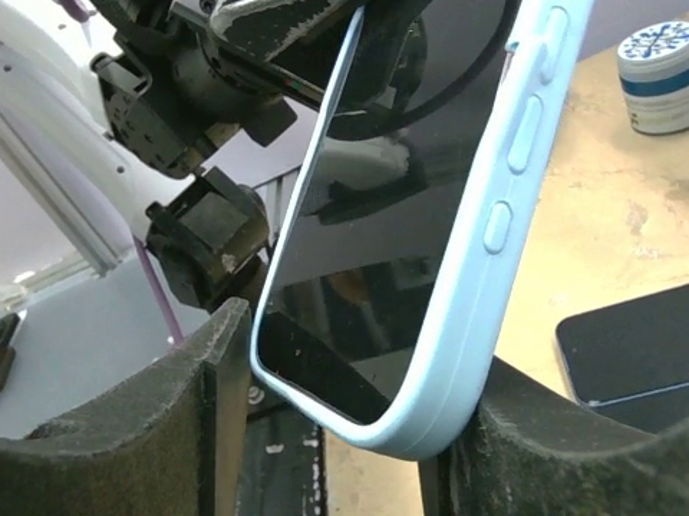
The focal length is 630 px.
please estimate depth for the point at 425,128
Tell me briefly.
Approximately 107 mm.
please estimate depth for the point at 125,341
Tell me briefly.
Approximately 644 mm.
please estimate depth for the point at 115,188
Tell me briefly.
Approximately 448 mm.
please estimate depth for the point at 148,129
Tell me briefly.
Approximately 322 mm.
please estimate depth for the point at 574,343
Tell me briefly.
Approximately 382 mm.
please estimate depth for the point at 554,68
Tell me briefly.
Approximately 88 mm.
